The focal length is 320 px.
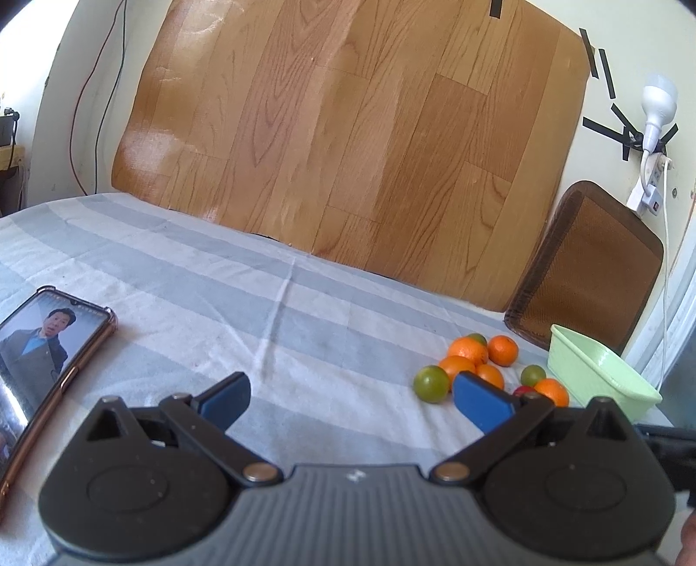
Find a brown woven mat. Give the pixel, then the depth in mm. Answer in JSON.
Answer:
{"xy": [587, 265], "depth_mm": 493}

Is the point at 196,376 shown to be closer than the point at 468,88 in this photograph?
Yes

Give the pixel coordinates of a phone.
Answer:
[48,344]

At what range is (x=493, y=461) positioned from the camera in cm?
6.1

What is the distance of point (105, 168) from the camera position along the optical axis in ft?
1.426

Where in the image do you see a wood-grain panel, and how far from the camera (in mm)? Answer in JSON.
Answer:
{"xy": [344, 130], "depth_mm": 442}

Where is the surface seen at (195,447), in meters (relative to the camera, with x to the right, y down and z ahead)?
(-0.040, 0.036, 0.067)

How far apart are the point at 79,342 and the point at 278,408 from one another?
130 mm

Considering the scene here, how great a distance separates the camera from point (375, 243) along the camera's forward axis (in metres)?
0.505

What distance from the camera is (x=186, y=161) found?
17.69 inches

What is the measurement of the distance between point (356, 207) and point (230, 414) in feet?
1.378

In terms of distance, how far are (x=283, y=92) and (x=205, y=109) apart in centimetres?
13.5

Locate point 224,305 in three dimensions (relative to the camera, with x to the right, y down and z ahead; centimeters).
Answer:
(-10.8, 0.5, 25.3)

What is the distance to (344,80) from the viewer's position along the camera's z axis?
16.04 inches

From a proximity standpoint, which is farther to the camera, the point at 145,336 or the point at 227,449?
the point at 145,336

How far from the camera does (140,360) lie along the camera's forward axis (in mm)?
161

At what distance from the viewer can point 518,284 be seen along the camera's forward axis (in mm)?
528

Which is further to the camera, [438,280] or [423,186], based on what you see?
[438,280]

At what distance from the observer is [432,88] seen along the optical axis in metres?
0.411

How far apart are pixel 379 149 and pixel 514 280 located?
322 mm
